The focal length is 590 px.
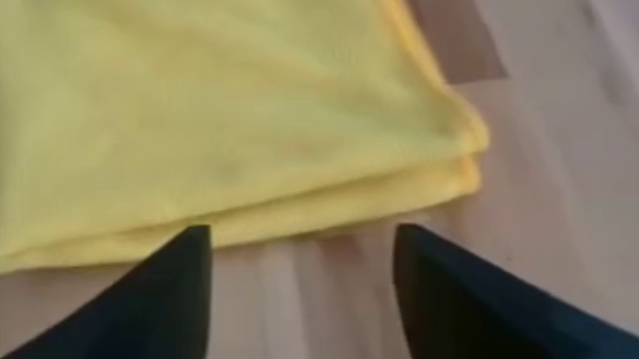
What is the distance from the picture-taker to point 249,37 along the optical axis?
0.215 metres

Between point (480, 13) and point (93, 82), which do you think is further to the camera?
point (480, 13)

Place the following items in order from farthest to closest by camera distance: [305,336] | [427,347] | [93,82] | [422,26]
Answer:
[422,26], [93,82], [305,336], [427,347]

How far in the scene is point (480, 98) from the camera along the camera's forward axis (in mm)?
212

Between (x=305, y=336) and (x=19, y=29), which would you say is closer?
(x=305, y=336)

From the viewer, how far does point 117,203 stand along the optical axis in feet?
0.564

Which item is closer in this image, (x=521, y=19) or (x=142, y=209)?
(x=142, y=209)

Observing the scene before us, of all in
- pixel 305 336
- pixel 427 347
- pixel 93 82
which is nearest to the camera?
pixel 427 347

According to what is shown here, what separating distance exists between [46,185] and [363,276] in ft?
0.329

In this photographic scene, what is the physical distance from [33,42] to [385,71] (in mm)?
128

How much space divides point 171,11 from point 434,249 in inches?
6.30

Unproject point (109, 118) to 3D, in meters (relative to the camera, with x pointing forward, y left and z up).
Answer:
(0.190, 0.071, 0.020)

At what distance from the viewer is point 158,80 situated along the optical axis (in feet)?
0.660

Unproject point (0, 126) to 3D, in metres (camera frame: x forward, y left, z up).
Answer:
(0.183, 0.106, 0.018)

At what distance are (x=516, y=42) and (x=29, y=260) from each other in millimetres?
183

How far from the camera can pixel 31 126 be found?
0.184 m

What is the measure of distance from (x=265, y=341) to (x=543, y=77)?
0.135 meters

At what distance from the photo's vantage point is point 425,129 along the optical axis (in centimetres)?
18.9

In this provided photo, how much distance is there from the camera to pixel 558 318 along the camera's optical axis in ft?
0.242

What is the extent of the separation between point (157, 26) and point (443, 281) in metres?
0.165

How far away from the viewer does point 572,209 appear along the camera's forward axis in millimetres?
195

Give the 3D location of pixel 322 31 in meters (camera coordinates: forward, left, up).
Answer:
(0.219, 0.000, 0.055)

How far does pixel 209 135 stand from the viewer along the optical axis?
189mm
